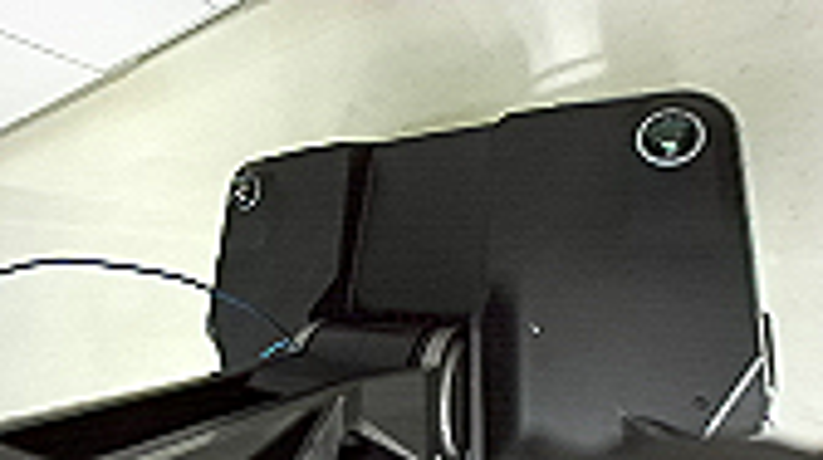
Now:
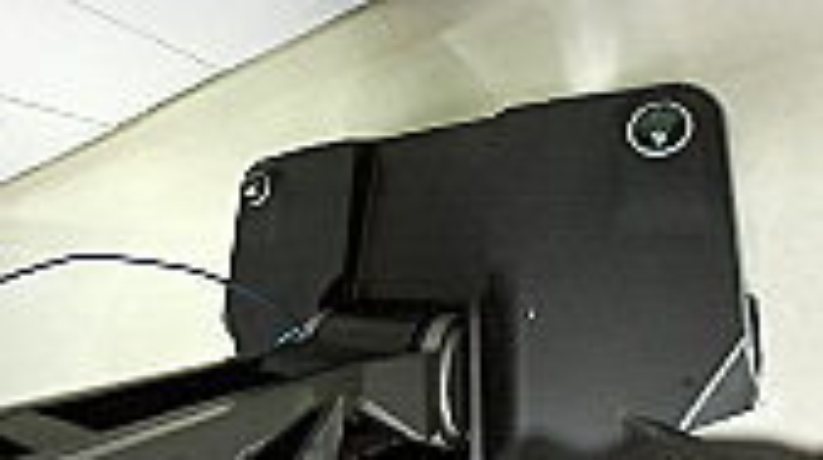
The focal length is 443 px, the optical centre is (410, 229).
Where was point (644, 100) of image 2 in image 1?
[654, 107]
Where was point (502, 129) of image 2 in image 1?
[506, 134]
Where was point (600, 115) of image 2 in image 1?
[609, 121]
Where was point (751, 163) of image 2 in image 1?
[755, 175]
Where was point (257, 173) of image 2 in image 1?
[247, 176]
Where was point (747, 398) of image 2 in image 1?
[759, 418]
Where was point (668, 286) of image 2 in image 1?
[680, 303]
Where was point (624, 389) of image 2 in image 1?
[633, 410]
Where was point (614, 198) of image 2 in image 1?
[623, 210]
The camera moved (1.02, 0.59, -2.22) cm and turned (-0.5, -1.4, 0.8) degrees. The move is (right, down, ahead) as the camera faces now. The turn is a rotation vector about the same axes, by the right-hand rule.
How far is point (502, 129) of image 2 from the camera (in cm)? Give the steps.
Same point in image 1: (506, 134)
Lens distortion: small
Without the rotation = (506, 134) rotated by (0.5, 1.4, -0.8) degrees = (516, 128)
Parallax in x = 516 - 502 = 14 px
Pixels from centre = 516 - 410 = 106 px
Depth = (focal length * move right - pixels from centre * move ahead) / parallax = (443 * 1.02 - 106 * (-2.22)) / 14 = (451.86 - (-235.32)) / 14 = 687.18 / 14 = 49.1 cm
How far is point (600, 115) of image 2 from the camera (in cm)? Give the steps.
Same point in image 1: (609, 121)
Lens distortion: small
Without the rotation = (609, 121) rotated by (0.5, 1.4, -0.8) degrees = (621, 113)
Parallax in x = 621 - 600 = 21 px
Pixels from centre = 621 - 410 = 211 px
Depth = (focal length * move right - pixels from centre * move ahead) / parallax = (443 * 1.02 - 211 * (-2.22)) / 21 = (451.86 - (-468.42)) / 21 = 920.28 / 21 = 43.8 cm
